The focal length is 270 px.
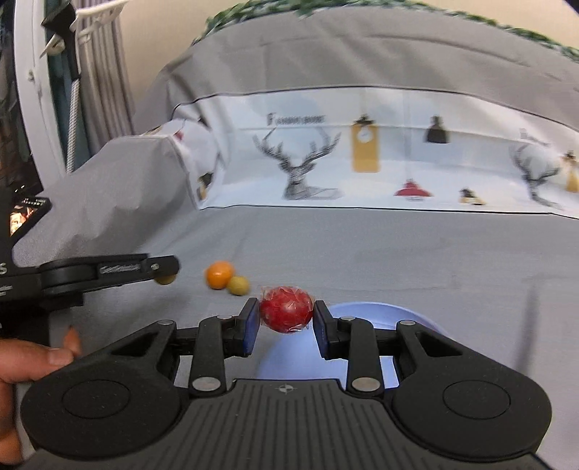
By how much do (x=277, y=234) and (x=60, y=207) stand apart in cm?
35.1

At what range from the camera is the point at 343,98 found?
533 millimetres

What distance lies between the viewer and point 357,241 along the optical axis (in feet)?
1.394

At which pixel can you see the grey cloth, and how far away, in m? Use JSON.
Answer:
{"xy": [398, 253], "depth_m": 0.389}

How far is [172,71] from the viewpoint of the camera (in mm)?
588

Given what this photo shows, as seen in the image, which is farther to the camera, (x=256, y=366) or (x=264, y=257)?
(x=264, y=257)

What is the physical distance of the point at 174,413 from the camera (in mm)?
45

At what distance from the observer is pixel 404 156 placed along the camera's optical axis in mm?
548

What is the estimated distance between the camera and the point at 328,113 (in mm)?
556

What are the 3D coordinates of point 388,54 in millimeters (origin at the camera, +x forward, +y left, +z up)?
(463, -224, 415)

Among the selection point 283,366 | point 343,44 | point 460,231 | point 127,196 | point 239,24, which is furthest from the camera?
point 239,24

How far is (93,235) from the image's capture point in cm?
29.2

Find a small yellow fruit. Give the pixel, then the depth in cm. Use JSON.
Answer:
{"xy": [238, 285], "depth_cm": 34.4}

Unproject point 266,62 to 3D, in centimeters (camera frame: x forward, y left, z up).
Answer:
(53.6, 4.8, 42.3)

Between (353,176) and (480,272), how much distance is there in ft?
1.132

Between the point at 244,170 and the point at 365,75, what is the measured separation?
359 millimetres

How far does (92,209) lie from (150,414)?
0.361 meters

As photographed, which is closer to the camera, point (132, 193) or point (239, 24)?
point (132, 193)

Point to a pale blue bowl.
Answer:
(362, 313)

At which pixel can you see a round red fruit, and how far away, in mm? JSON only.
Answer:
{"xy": [287, 309], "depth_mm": 134}

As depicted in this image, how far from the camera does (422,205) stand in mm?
491
